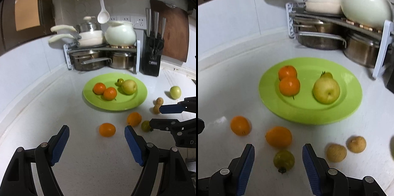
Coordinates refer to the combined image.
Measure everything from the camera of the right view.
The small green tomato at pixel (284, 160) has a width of 1.1 inches.
